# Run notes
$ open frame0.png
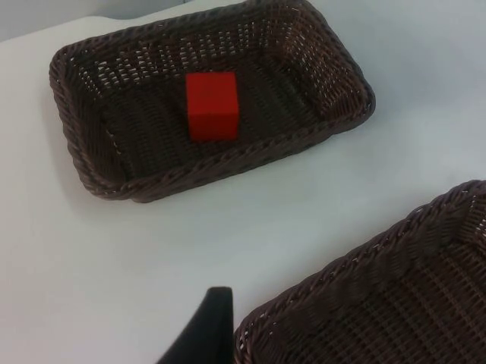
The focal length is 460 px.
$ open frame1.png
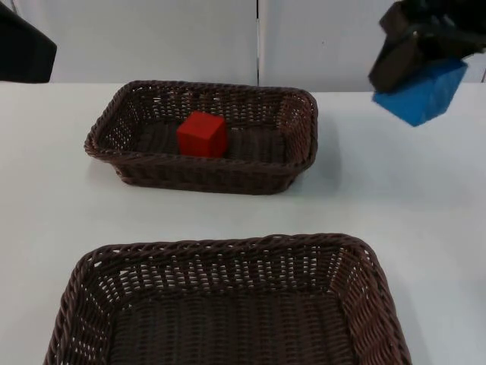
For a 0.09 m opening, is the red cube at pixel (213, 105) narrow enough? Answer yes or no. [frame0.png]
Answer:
yes
